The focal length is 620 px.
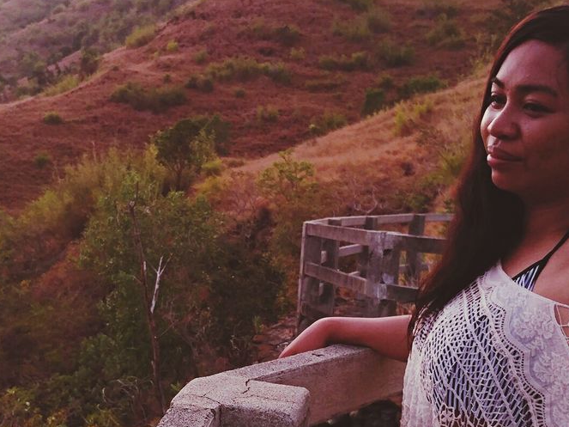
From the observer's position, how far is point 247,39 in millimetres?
34859

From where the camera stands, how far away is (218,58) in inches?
1301

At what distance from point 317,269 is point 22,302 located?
7105 millimetres

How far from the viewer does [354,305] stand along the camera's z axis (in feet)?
28.7

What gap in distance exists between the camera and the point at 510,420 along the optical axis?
1063 millimetres

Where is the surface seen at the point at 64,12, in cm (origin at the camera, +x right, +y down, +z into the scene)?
(-2271, -2072, 6287)

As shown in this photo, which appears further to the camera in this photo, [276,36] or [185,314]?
[276,36]

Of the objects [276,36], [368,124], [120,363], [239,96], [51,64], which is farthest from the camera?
[51,64]

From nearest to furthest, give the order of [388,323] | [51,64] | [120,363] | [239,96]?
[388,323], [120,363], [239,96], [51,64]

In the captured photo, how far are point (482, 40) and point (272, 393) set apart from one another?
3198cm

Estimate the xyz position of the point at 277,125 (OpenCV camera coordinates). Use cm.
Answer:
(-34, -371, 2636)

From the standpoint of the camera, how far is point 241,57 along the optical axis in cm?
3268

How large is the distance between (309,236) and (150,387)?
3.39 m

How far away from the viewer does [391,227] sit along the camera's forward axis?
11664 millimetres

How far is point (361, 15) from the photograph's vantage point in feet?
119

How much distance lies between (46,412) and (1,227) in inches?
351

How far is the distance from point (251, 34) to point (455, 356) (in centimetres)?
3578

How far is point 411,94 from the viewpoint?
2662cm

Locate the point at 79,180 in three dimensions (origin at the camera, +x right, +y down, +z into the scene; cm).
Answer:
(-502, -80, 1473)

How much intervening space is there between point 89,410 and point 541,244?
839 centimetres

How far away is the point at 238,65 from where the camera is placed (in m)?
31.7

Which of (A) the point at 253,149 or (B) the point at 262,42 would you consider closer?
(A) the point at 253,149

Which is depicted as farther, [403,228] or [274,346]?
[403,228]
